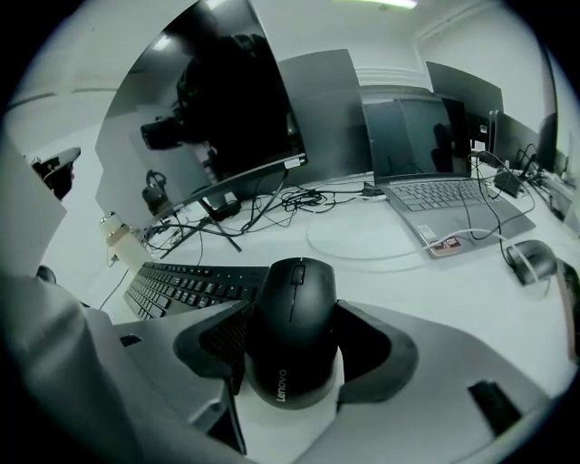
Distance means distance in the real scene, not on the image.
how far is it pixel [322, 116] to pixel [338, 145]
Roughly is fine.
Around 0.10 metres, point to point.
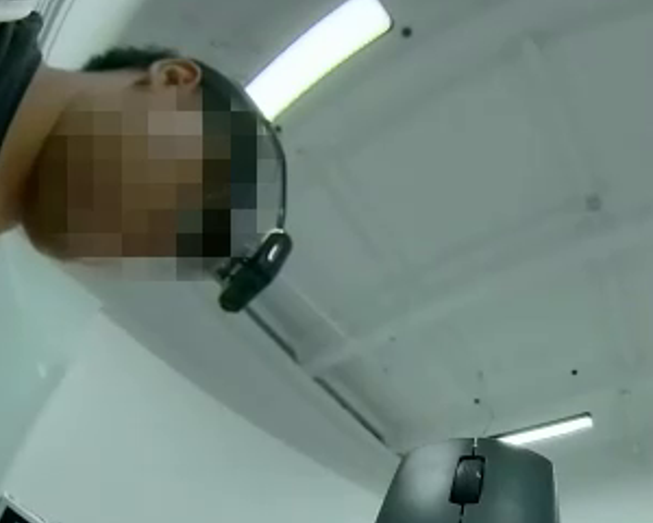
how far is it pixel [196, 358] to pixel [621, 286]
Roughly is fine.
Around 3.39 metres, point to point.
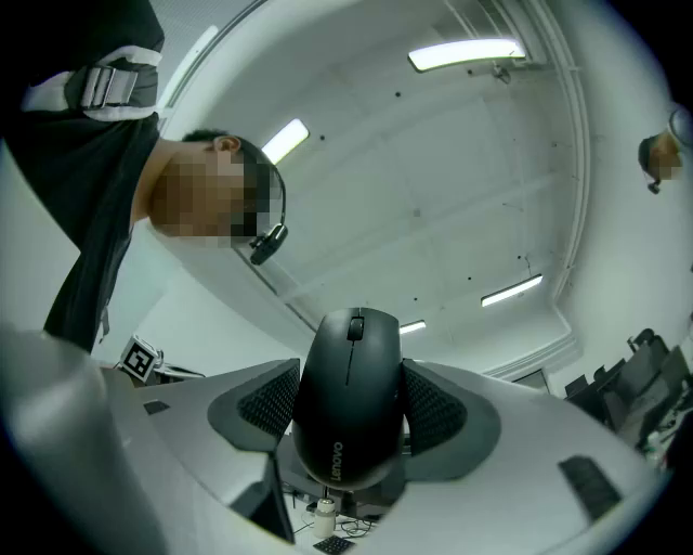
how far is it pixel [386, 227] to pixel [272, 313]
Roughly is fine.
Around 2.53 metres, point to point.
